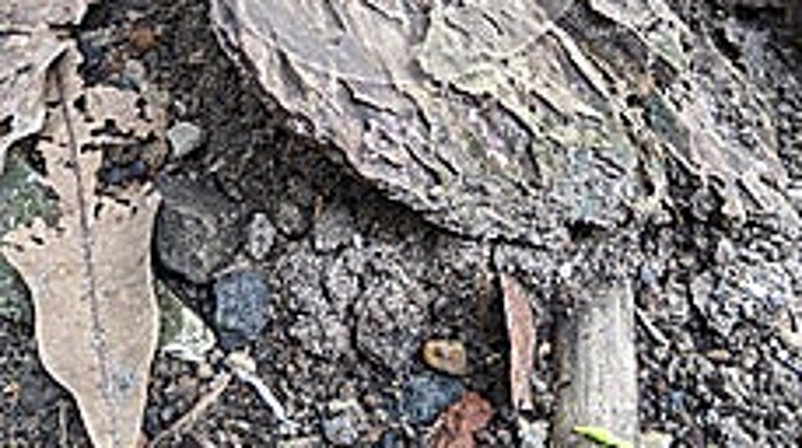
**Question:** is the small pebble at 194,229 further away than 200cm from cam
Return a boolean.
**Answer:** False

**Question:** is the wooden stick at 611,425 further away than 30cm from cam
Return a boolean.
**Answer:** True

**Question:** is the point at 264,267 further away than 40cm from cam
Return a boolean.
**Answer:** True

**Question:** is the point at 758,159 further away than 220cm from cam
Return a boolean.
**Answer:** False

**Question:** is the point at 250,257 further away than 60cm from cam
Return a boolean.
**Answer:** True

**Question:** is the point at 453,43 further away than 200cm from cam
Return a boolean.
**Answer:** False

